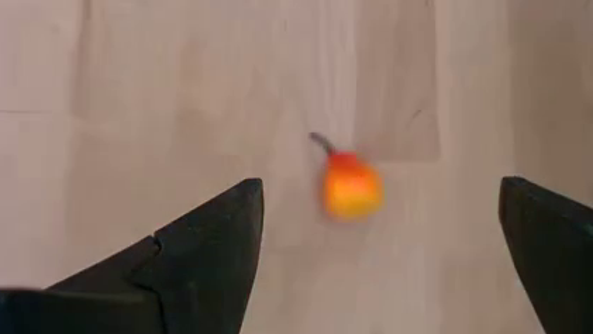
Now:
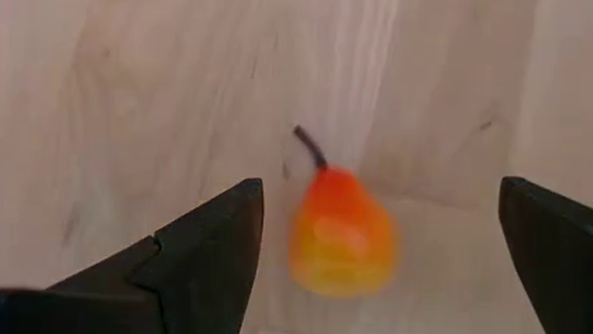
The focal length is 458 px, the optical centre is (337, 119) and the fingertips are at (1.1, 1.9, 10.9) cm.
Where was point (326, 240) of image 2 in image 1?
[342, 192]
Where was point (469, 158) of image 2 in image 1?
[413, 133]
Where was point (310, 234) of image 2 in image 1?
[333, 190]
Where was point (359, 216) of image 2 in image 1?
[359, 175]
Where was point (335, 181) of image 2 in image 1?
[341, 159]
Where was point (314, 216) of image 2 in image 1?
[333, 180]
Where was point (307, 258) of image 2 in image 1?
[333, 204]
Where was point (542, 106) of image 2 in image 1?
[450, 95]
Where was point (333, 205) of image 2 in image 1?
[342, 172]
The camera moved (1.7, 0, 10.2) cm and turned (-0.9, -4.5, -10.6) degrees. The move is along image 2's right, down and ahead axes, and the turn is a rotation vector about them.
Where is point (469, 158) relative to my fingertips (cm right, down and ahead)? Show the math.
Same point in image 1: (413, 133)
Lens distortion: small, but the point shifts too little to triangulate reliably
Depth by eye ≈ 15.3 cm
Right of the camera = (x - centre x) · depth / focal length = (469 - 337) · 15.3 / 458 = 4.4 cm
Down from the camera = (y - centre y) · depth / focal length = (158 - 119) · 15.3 / 458 = 1.3 cm
Offset = (right, down, depth) - fingertips = (4.4, 1.3, 15.3) - (1.1, 1.9, 10.9) = (3.3, -0.6, 4.4) cm
Would the fingertips close on that exact spot? no
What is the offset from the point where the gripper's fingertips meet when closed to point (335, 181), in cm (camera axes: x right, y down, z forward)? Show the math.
Same point in image 1: (341, 159)
Lens distortion: small
Corrected for the turn = (341, 159) rotated by (0.9, 4.5, 10.6) degrees = (370, 155)
Disparity in x = 370 - 335 = 35 px
Pixels from centre = 370 - 337 = 33 px
Depth = (focal length · move right - pixels from centre · move ahead) / disparity = (458 · 1.7 - 33 · 10.2) / 35 = (778.6 - 336.6) / 35 = 442 / 35 = 12.6 cm
Right of the camera = (x - centre x) · depth / focal length = (335 - 337) · 12.6 / 458 = -0.1 cm
Down from the camera = (y - centre y) · depth / focal length = (181 - 119) · 12.6 / 458 = 1.7 cm
Offset = (right, down, depth) - fingertips = (-0.1, 1.7, 12.6) - (1.1, 1.9, 10.9) = (-1.2, -0.2, 1.7) cm
Would the fingertips close on that exact spot? no
